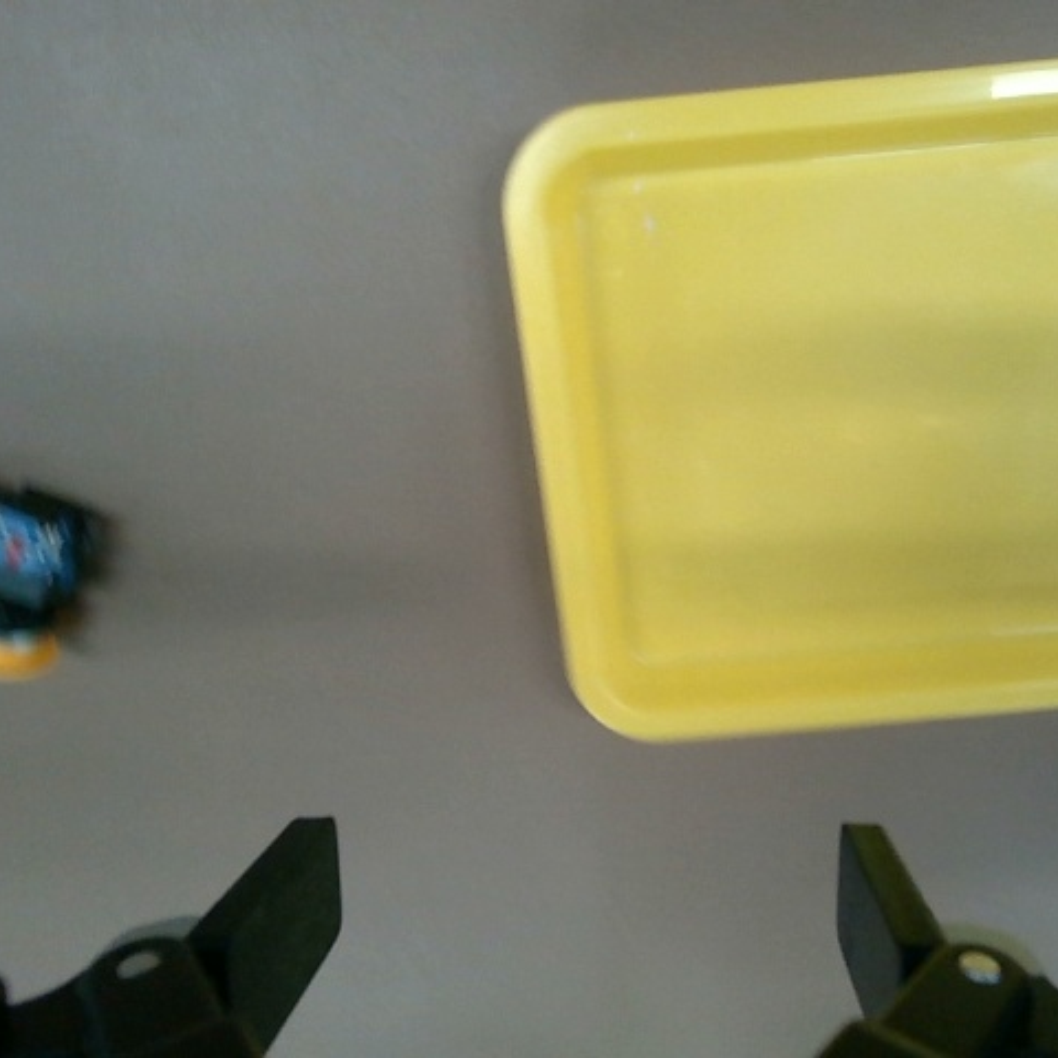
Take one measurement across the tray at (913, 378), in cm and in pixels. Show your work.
Physical span: about 26.9 cm
Edges: (922, 74), (985, 714)
Span in pixels = sqrt((985 - 922)^2 + (714 - 74)^2) = 643 px
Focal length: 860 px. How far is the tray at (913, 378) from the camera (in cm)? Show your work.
Depth = focal length * physical span / span in pixels = 860 * 26.9 / 643 = 36.0 cm
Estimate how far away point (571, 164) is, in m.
0.310
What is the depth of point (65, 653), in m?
0.408
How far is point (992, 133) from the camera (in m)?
0.324
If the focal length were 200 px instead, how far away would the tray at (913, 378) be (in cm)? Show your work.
Depth = focal length * physical span / span in pixels = 200 * 26.9 / 643 = 8.4 cm
